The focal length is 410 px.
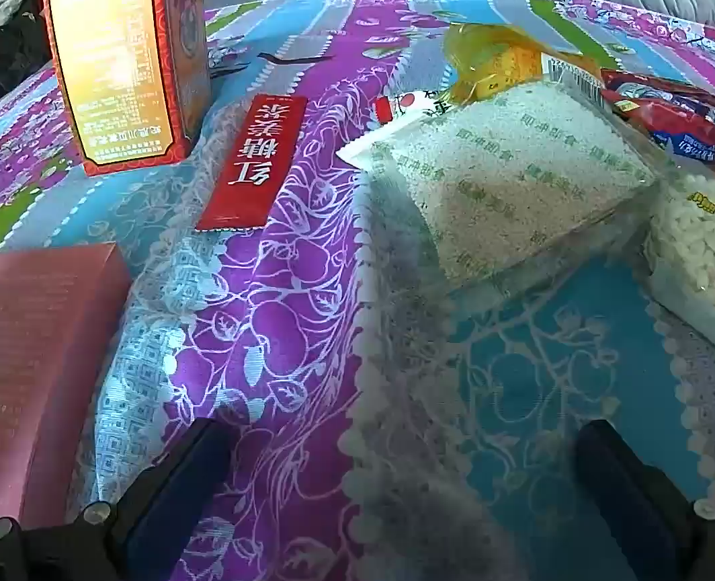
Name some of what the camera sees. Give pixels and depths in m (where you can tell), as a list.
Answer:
- flat red packet (255, 161): 0.178 m
- pink box (4, 377)
- upright red-and-yellow box (124, 53): 0.163 m
- bright patterned bedsheet (285, 329): 0.116 m

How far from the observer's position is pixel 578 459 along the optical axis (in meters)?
0.088

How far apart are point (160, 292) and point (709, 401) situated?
18.7cm

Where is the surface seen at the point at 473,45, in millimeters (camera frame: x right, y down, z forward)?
(52, -118, 167)

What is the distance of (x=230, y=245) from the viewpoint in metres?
0.147

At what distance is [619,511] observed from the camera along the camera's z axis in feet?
0.214

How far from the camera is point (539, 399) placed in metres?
0.103

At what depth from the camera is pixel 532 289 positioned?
0.128 metres

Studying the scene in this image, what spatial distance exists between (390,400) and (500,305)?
0.057 metres

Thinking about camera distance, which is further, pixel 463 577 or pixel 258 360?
pixel 258 360

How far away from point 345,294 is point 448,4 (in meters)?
0.522

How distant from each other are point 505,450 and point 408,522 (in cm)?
4.0

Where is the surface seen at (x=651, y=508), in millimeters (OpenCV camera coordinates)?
(55, 42, 56)

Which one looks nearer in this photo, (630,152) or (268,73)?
(630,152)

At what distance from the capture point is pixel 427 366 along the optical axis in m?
0.112

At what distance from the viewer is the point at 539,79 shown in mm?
159

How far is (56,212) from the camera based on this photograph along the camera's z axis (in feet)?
0.610
